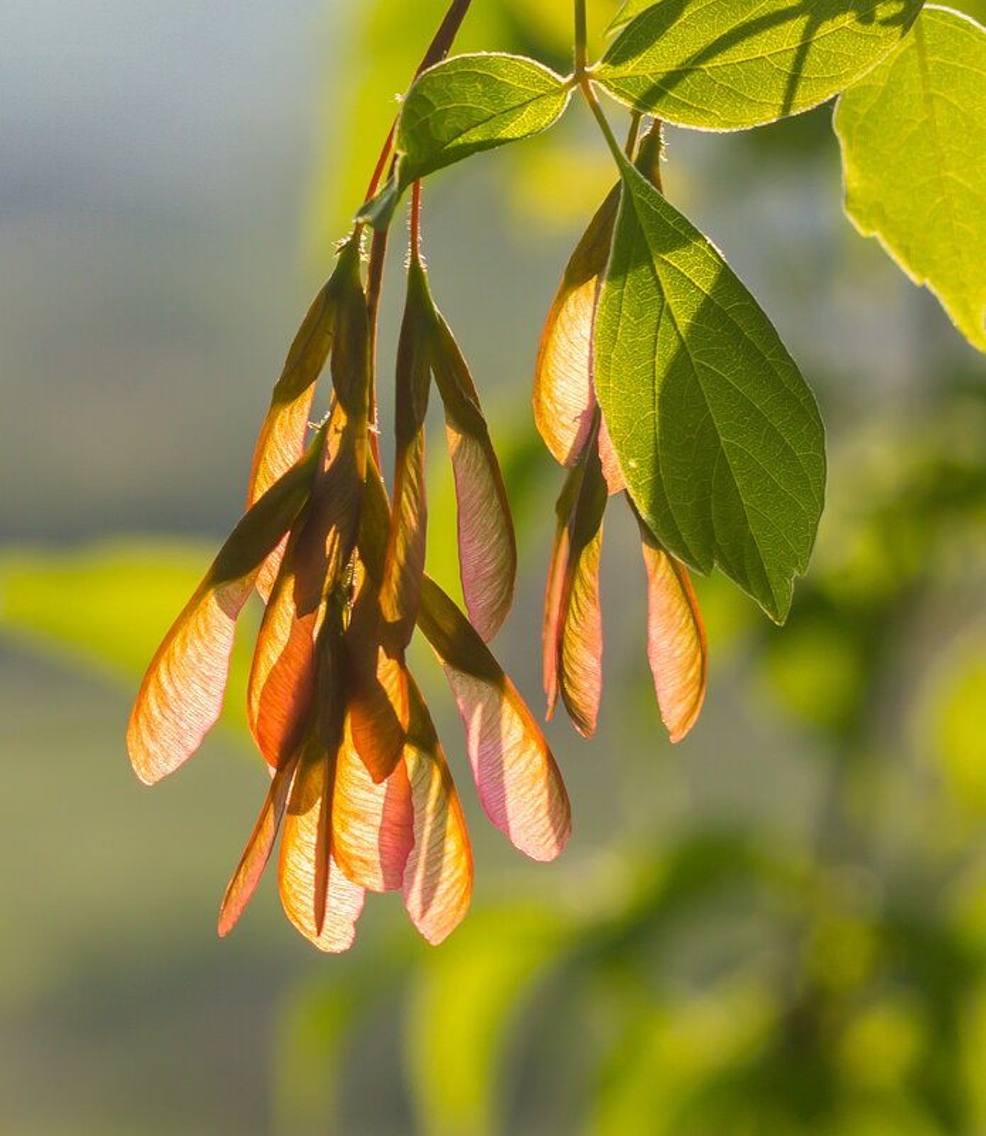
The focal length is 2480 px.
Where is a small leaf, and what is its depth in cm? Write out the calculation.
Location: (707, 403)
Edges: (626, 165), (779, 620)
Apparent size = sqrt((779 - 626)^2 + (620 - 165)^2) = 480 px
Actual size ≈ 4.8 cm
Distance = focal length * actual size / apparent size = 2480 * 4.8 / 480 = 24.8 cm
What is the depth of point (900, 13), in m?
0.24
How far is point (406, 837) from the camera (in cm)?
24.4
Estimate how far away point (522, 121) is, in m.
0.24
